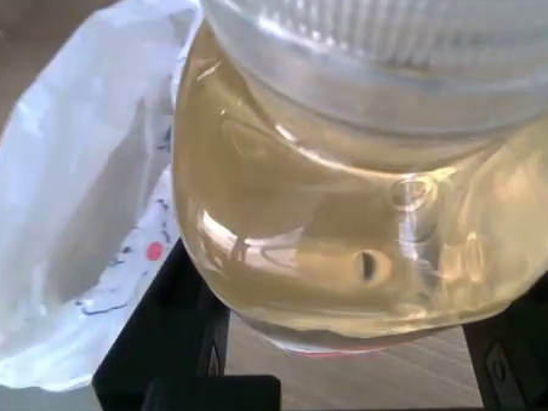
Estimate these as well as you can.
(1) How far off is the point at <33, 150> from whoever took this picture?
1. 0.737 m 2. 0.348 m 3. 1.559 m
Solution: 2
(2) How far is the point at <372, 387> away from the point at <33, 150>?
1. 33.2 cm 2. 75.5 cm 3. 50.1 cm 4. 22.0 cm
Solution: 1
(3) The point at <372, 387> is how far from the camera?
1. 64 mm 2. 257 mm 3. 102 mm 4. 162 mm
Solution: 2
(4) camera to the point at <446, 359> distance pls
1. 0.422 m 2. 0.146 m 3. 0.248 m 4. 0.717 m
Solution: 3
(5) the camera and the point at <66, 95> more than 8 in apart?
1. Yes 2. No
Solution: 1
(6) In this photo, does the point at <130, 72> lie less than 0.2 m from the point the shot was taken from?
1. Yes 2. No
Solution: 2
